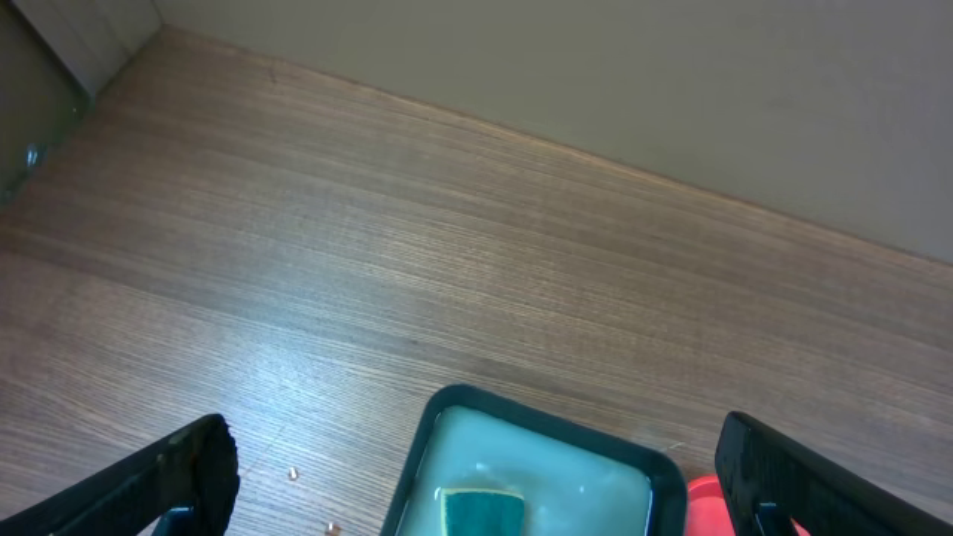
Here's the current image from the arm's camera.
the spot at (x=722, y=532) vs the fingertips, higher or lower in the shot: lower
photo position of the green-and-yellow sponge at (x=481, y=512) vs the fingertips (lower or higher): lower
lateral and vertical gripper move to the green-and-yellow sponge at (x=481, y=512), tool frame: 0.1 in to the right, 8.2 in down
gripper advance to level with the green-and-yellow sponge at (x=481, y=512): 5.6 in
